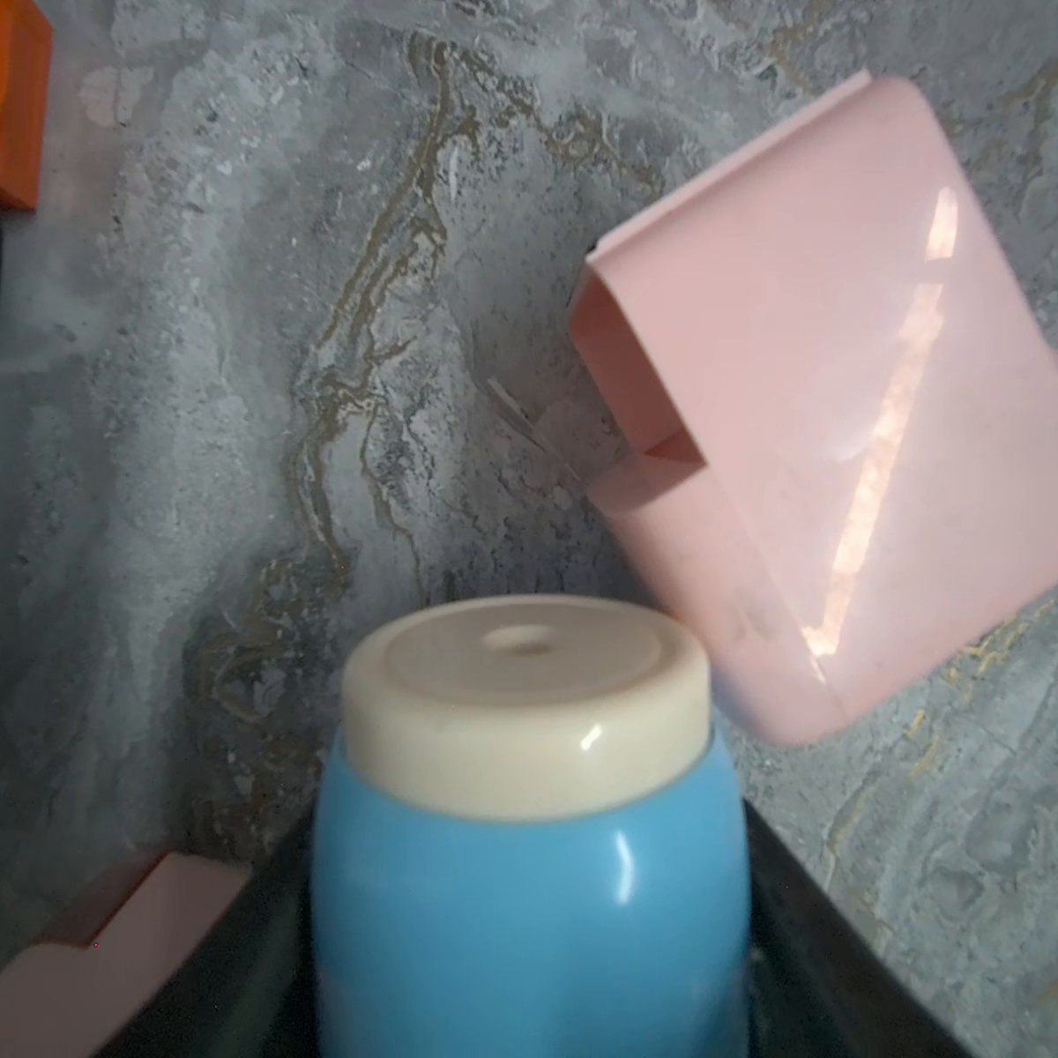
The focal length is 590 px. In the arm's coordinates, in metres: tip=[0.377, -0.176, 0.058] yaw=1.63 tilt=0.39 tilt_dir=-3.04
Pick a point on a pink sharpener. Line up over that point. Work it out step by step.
Pink sharpener: at (870, 479)
Where the gripper would land: (542, 709)
Error right in the picture ~ 0.046 m
Error up in the picture ~ 0.054 m
Picture right, in the arm's axes = (cos(yaw), sin(yaw)) = (cos(1.63), sin(1.63)) = (-0.059, 0.998)
Picture up, in the arm's axes = (-sin(yaw), cos(yaw)) = (-0.998, -0.059)
Move = error right * picture right + error up * picture up = 0.046 * (-0.059, 0.998) + 0.054 * (-0.998, -0.059) = (-0.057, 0.043) m
Target = tip + move = (0.377, -0.176) + (-0.057, 0.043) = (0.320, -0.133) m
Distance to move = sqrt((-0.057)**2 + 0.043**2) = 0.071 m
Lined up before moving (within 0.02 m)? 0.071 >= 0.02, so no
